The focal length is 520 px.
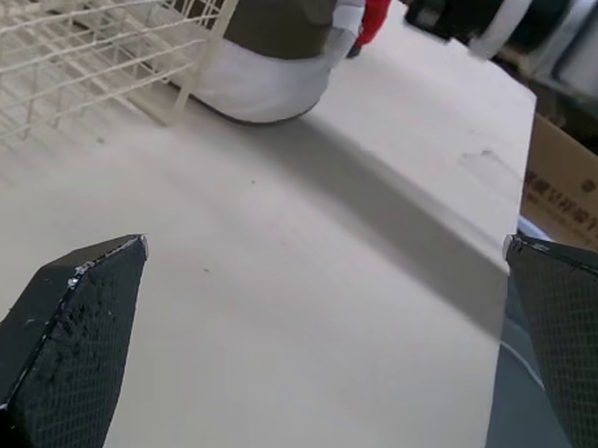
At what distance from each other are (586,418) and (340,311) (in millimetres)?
148

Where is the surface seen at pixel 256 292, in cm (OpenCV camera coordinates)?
(-1.7, 2.7, 20.7)

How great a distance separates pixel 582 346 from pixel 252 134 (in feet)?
0.726

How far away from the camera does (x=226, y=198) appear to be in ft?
0.778

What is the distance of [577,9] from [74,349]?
0.255 metres

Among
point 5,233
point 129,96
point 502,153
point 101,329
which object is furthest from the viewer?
point 502,153

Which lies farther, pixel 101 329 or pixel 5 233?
pixel 5 233

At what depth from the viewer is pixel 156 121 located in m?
0.248

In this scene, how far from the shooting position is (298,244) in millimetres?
240

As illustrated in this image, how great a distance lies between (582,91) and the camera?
25.1 centimetres

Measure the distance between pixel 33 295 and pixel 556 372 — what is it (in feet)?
0.267

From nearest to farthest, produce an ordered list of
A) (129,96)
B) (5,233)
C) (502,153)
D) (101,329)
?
(101,329), (5,233), (129,96), (502,153)

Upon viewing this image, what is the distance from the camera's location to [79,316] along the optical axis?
70 mm

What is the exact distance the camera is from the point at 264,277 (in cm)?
21.6

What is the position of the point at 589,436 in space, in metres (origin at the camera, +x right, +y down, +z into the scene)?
(0.042, 0.031, 0.076)

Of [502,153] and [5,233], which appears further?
[502,153]

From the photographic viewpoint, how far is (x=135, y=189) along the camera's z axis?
8.42 inches

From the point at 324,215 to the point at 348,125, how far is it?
10.0cm

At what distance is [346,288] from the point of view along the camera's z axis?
23.5 cm

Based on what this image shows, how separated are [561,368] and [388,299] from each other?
160 mm

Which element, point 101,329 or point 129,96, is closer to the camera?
point 101,329

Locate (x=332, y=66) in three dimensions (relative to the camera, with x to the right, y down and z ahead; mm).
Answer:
(21, -98, 319)

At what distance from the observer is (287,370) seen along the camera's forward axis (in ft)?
0.617
